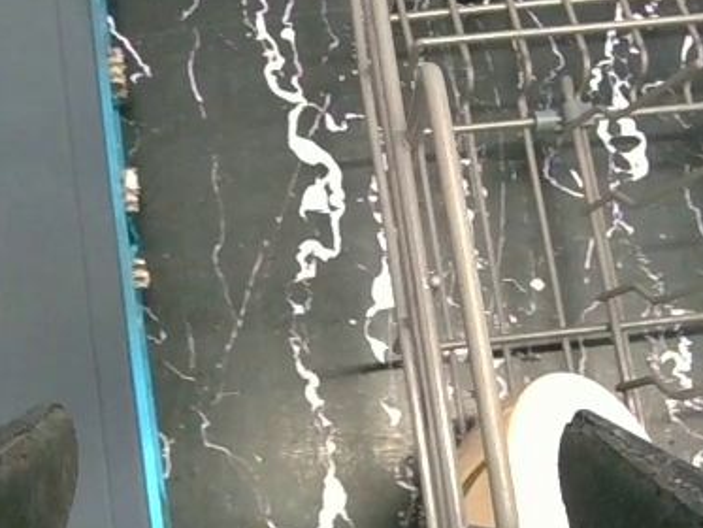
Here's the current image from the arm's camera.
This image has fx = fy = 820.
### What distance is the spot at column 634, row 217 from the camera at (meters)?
0.45

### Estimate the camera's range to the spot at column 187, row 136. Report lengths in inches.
17

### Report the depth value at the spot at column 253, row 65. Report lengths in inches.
18

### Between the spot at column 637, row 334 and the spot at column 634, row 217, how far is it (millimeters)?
64

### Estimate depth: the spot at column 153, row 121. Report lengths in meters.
0.44

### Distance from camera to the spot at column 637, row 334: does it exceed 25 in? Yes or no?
No

